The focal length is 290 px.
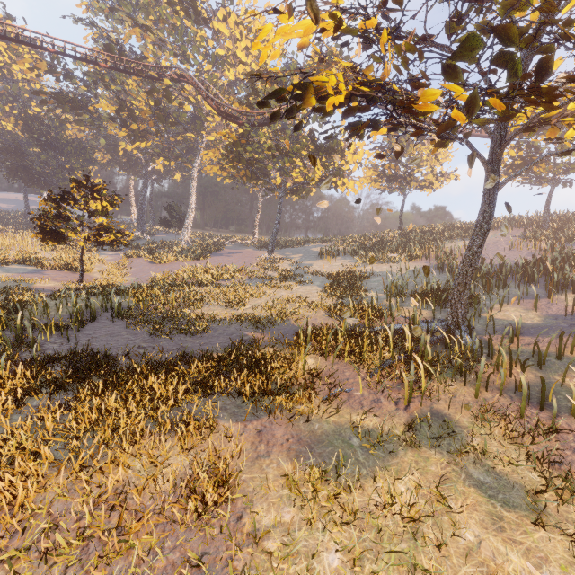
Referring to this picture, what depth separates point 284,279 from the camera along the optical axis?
21.4 m

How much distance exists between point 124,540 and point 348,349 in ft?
22.7

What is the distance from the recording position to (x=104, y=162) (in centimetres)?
6150

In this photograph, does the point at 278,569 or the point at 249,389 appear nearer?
the point at 278,569

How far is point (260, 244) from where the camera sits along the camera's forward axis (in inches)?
1673

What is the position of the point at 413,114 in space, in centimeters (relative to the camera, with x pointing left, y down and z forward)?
(-279, -382, 634)

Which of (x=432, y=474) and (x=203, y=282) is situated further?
(x=203, y=282)

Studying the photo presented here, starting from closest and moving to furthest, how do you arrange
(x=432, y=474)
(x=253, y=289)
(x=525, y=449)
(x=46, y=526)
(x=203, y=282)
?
(x=46, y=526)
(x=432, y=474)
(x=525, y=449)
(x=253, y=289)
(x=203, y=282)

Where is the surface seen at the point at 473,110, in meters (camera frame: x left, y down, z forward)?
(-2.55, -2.41, 3.93)

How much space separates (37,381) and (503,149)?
13600 millimetres

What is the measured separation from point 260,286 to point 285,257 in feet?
43.4

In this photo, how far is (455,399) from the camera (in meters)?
6.88

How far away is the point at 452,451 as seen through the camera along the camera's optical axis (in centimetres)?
543

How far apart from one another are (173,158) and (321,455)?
53.4 metres

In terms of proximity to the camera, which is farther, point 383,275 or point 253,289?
point 383,275

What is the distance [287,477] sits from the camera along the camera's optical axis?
471 cm

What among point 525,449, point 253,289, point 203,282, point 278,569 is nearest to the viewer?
point 278,569

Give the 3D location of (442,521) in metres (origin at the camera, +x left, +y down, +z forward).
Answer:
(-2.28, 3.44, 4.23)

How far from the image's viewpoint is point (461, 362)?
7.60 meters

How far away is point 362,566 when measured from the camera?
147 inches

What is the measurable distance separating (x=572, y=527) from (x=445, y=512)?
1.67 m

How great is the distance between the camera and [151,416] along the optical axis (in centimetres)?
659

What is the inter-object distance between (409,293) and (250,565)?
560 inches
